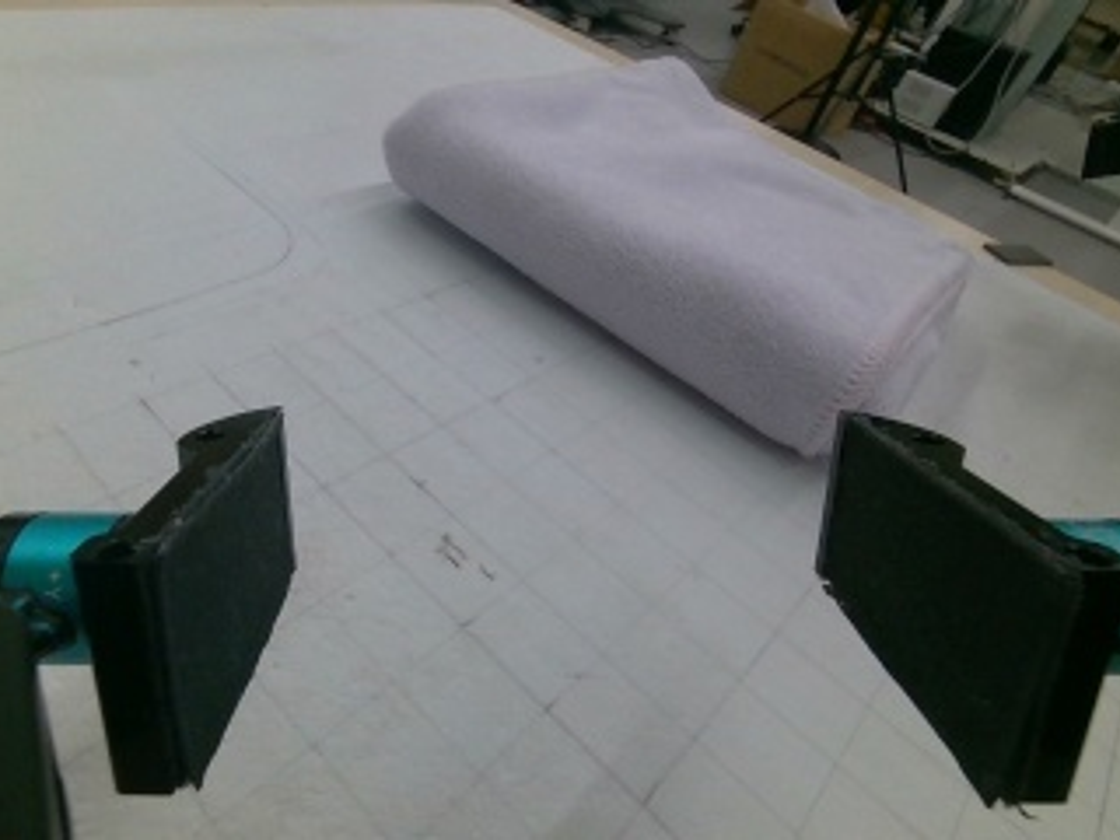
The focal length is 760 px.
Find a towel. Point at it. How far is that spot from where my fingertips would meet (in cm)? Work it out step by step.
Where the fingertips would meet: at (548, 470), depth ≈ 11.4 cm
Towel: at (768, 281), depth ≈ 21.8 cm
Forward = object depth - fingertip depth = 21.8 - 11.4 = 10.4 cm
Right of the fingertips ≈ 7.2 cm
Down from the fingertips ≈ -4.7 cm
Straight-line distance = sqrt(forward^2 + right^2 + down^2) = sqrt(10.4^2 + 7.2^2 + (-4.7)^2) = 13.5 cm
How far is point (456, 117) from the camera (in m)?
0.263
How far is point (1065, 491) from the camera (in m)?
0.254
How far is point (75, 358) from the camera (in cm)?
19.2
